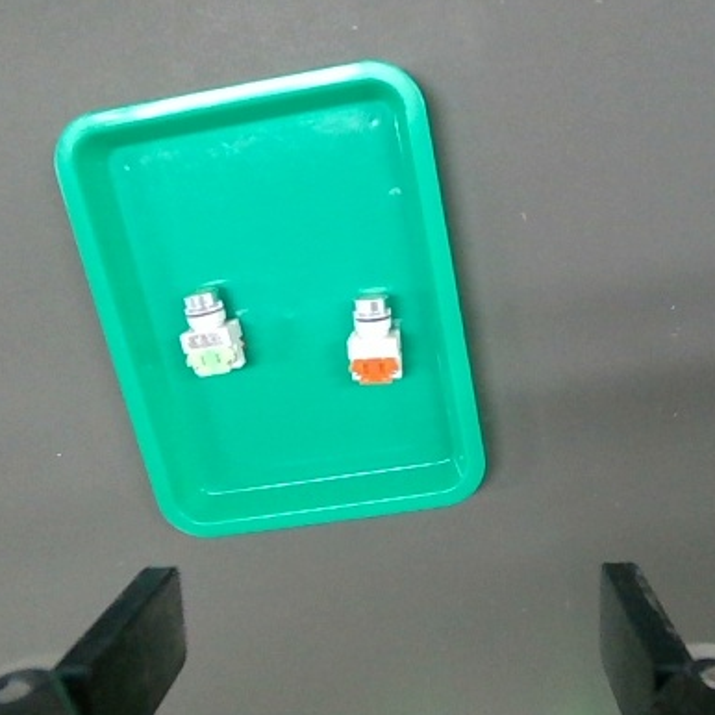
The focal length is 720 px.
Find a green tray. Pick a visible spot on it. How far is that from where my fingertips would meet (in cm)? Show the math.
Where the fingertips would meet: pixel (394, 612), depth ~ 16.4 cm
Green tray: pixel (288, 193), depth ~ 52.7 cm
Forward = object depth - fingertip depth = 52.7 - 16.4 = 36.3 cm
Right of the fingertips ~ -10.1 cm
Down from the fingertips ~ -17.1 cm
Distance = sqrt(forward**2 + right**2 + down**2) = sqrt(36.3**2 + (-10.1)**2 + (-17.1)**2) = 41.4 cm
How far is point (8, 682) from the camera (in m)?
0.10
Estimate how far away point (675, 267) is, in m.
0.53
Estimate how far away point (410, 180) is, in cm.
51.5
